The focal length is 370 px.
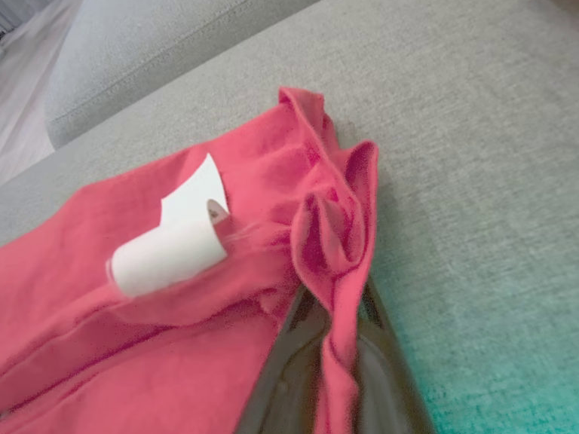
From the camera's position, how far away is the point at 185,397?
0.308ft

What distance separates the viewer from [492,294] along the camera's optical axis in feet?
0.277

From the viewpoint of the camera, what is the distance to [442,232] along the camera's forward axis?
0.099 m

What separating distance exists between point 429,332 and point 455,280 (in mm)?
15

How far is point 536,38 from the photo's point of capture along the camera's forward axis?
0.126 meters

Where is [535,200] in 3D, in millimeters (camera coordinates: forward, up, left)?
(93, 5, -66)

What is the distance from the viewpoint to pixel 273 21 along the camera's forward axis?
40.0 cm

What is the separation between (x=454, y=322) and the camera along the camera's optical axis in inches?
3.34

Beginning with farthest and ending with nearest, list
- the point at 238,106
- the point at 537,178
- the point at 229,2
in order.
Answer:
the point at 229,2 > the point at 238,106 > the point at 537,178

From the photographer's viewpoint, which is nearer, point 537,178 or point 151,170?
point 537,178

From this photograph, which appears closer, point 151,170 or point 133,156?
point 151,170

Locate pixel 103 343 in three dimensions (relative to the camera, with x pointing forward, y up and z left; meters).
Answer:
(0.113, -0.037, 0.054)

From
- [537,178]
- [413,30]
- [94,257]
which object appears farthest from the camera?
[413,30]

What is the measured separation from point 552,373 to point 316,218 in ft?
0.211

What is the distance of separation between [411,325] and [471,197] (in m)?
0.041

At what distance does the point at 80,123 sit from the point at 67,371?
0.411m

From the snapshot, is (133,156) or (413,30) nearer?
(413,30)

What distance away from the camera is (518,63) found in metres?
0.123

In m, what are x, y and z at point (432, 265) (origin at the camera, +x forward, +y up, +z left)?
(0.095, -0.013, -0.038)

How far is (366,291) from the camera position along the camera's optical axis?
87 millimetres

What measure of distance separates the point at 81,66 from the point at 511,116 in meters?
0.490

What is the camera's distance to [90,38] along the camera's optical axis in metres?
0.487

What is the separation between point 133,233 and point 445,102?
117 mm
